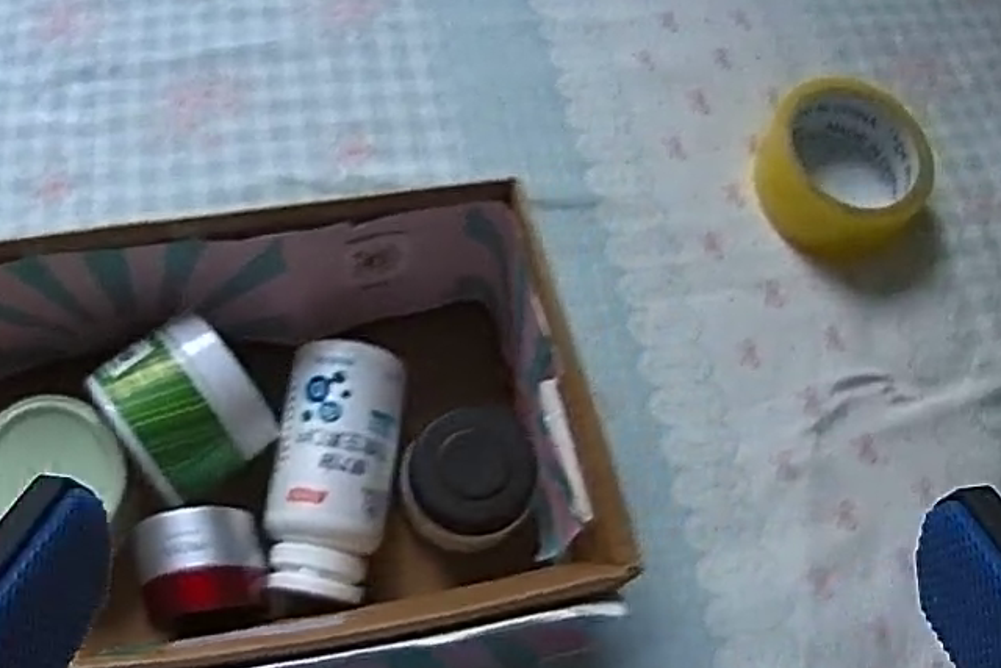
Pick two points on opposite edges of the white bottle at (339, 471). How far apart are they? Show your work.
True size ≈ 4.9 cm
Endpoints: (273, 460), (392, 481)
Apparent size = sqrt((392 - 273)^2 + (481 - 460)^2) = 121 px
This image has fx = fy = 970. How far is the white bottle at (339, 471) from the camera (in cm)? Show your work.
Depth = focal length * true size / apparent size = 970 * 4.9 / 121 = 39.3 cm
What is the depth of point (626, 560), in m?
0.316
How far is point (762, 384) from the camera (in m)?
0.460
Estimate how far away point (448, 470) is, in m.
0.374
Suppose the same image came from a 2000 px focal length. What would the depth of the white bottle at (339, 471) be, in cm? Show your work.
Depth = focal length * true size / apparent size = 2000 * 4.9 / 121 = 81.0 cm
